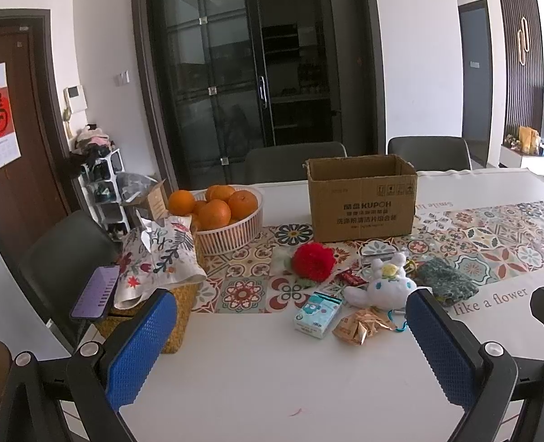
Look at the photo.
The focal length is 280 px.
1. How much distance separates the camera from the point at [141, 330] (inches)? Digits only.
3.3
2. Next: the point at [298, 278] or the point at [486, 196], which is closer to the camera?
point at [298, 278]
3. In the actual world, the point at [298, 278] is how far from the point at [67, 171] (inches)? Digits only.
74.1
4. I'd like the distance from the camera to the point at [177, 154]. Give it in inches. Digits only.
75.8
5. Could you check which is nearer to the camera, the point at [190, 415] or the point at [244, 105]?
point at [190, 415]
6. What's the camera depth reading for the point at [67, 171] (inches)? Digits only.
61.4
7. dist the point at [486, 196] to the point at [190, 415] (inches)? Digits only.
36.8
8. How far apart are the point at [244, 105] and the point at [141, 330] in real space, point to point (inches)? Digits only.
71.8
